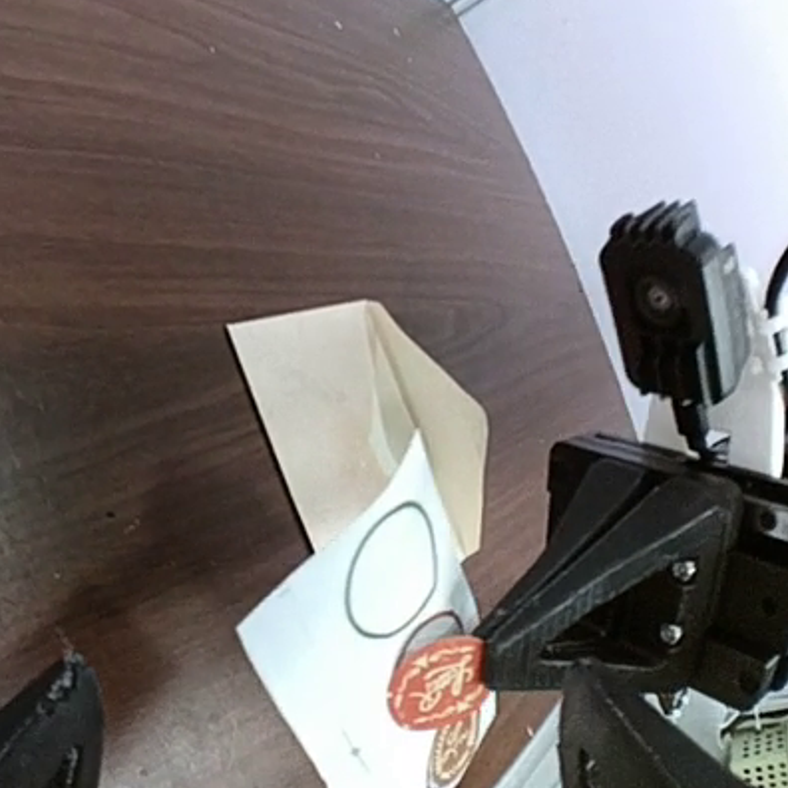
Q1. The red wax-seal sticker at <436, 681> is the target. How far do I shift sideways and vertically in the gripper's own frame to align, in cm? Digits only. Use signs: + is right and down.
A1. (2.5, 4.2)

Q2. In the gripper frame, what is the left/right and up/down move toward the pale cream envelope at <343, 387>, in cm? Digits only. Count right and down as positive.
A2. (0.7, 7.1)

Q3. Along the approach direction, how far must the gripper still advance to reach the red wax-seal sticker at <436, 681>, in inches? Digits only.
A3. 1.4

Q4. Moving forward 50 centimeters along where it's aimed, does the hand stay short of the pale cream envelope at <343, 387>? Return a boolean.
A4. False

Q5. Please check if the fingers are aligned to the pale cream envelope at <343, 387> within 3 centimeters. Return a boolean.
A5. False

